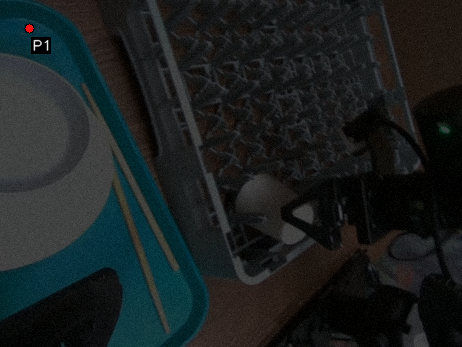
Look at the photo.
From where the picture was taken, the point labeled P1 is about 0.319 metres away.
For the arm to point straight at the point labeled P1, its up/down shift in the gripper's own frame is 0.067 metres up.
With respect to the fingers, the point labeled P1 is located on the left.
